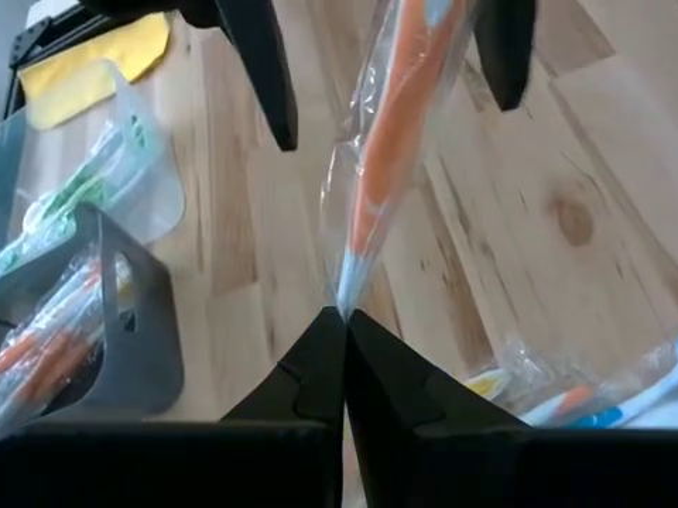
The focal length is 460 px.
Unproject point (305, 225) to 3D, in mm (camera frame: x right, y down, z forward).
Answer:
(-25, -21, 329)

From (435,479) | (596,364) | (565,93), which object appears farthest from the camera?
(565,93)

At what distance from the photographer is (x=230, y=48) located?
0.445m

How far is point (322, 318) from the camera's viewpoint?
100 mm

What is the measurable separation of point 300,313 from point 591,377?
166 mm

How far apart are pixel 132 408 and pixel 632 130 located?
347 millimetres

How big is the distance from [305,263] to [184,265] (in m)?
0.104

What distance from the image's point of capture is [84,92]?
0.493 metres

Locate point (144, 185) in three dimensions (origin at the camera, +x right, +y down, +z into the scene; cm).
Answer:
(-16.6, -5.9, 37.8)

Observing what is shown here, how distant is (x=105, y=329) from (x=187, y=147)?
0.700 feet

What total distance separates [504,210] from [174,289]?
0.788 feet

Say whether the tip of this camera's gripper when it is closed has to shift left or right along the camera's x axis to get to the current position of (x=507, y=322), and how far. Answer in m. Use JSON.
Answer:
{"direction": "right", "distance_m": 0.091}

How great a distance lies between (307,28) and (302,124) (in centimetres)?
11.3

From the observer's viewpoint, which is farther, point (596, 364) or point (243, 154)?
point (243, 154)

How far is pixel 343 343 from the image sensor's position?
87 mm

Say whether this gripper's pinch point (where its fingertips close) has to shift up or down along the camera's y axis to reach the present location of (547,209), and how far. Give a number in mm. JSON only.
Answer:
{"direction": "up", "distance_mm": 46}

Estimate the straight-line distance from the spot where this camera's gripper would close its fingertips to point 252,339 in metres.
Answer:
0.207

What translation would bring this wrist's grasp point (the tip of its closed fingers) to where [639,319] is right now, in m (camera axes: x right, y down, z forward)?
(0.148, 0.013, 0.129)

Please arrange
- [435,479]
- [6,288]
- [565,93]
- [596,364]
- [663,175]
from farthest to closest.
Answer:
[6,288] > [565,93] > [663,175] > [596,364] > [435,479]

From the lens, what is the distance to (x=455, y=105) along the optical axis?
33.0 centimetres

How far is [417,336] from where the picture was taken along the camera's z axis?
27.1 centimetres

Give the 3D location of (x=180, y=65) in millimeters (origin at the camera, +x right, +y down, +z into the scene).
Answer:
(-166, -196, 464)

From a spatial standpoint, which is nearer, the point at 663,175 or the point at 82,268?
the point at 663,175

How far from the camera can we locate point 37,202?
17.13 inches

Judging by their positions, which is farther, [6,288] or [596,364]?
[6,288]

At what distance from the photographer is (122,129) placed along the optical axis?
0.391 m

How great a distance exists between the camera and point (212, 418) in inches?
11.43
